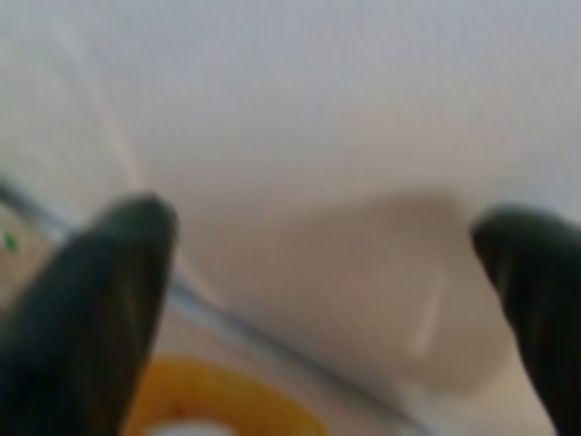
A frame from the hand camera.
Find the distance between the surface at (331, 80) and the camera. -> 9.7 centimeters
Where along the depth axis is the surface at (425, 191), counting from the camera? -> 10.8 centimeters
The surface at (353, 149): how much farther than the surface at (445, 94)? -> 2.2 centimeters
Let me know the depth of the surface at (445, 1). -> 7.5 centimeters
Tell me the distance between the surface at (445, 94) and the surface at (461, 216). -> 3.3 centimeters
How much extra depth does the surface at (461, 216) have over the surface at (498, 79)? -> 2.8 centimeters
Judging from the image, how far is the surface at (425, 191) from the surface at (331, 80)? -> 3.3 centimeters
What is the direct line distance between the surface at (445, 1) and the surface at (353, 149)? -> 4.0 centimeters
